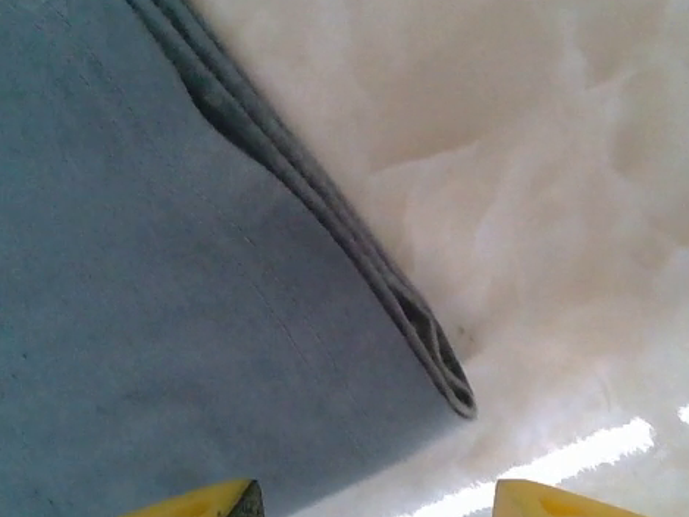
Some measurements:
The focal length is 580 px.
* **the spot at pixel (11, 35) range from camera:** 14 cm
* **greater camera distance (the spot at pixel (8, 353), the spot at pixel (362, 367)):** the spot at pixel (8, 353)
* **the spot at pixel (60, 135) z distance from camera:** 14 cm
